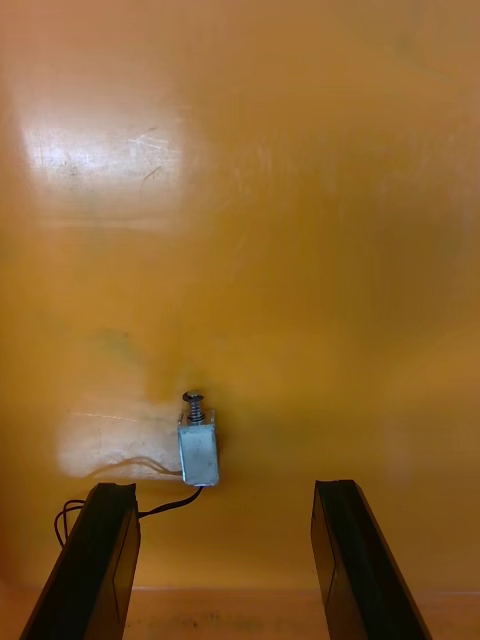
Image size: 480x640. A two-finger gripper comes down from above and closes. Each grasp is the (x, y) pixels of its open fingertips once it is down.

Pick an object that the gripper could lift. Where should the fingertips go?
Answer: [[144, 432], [253, 430]]

